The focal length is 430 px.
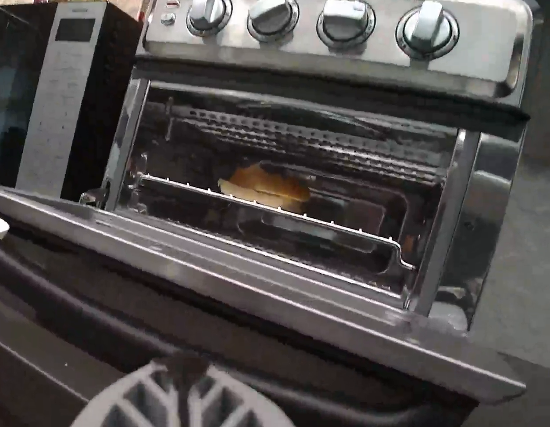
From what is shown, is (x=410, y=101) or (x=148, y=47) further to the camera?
(x=148, y=47)

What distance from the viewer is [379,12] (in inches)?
15.28

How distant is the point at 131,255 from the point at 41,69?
1.287ft

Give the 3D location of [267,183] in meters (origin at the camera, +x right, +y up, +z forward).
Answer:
(-0.006, 0.035, 0.486)

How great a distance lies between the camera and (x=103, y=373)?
0.755 feet

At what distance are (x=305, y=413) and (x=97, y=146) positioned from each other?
41.2 cm

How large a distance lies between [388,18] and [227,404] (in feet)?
1.23

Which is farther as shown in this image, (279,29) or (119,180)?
(119,180)

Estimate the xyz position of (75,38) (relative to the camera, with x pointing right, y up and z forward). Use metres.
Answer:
(-0.232, 0.215, 0.479)

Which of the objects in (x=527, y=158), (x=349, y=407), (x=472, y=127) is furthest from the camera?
(x=527, y=158)

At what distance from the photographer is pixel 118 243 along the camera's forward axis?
240 millimetres

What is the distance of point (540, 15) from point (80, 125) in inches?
18.44

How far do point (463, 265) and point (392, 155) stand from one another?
0.11 meters

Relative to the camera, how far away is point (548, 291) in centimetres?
66.5

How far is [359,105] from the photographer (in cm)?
40.4

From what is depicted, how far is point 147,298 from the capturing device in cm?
41.0

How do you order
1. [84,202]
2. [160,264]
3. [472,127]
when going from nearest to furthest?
[160,264], [472,127], [84,202]

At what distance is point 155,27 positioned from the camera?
455 millimetres

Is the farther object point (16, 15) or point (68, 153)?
point (16, 15)

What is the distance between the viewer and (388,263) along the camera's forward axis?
15.48 inches

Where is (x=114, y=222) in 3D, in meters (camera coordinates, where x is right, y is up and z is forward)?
(-0.167, -0.006, 0.432)

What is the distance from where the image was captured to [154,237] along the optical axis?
417mm

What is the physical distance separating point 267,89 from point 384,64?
0.11 metres
